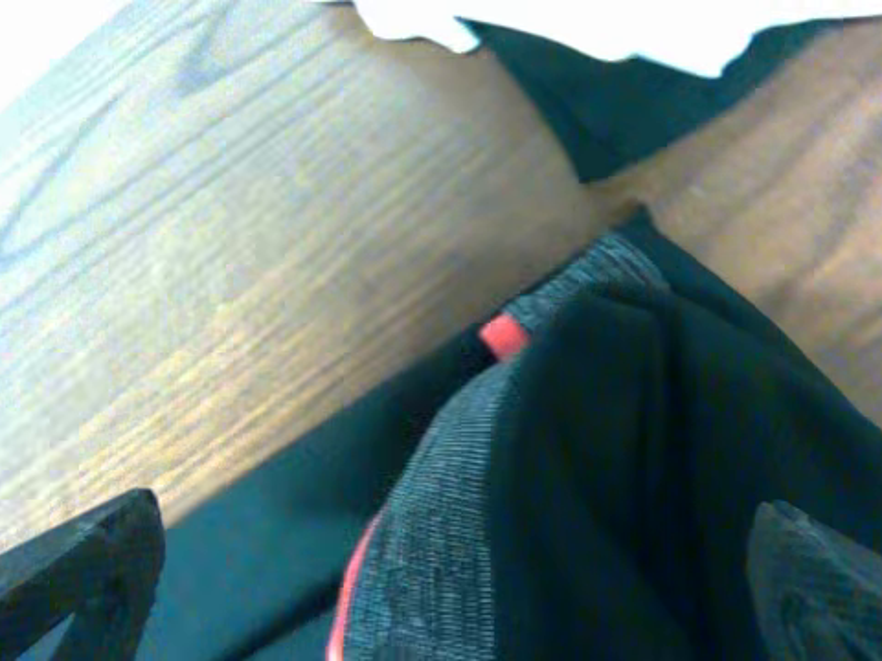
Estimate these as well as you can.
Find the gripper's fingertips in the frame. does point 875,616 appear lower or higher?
lower
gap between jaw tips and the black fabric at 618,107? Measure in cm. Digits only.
14.6
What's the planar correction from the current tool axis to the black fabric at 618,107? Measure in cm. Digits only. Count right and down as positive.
[5.0, -5.7]
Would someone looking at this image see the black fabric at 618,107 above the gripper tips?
yes
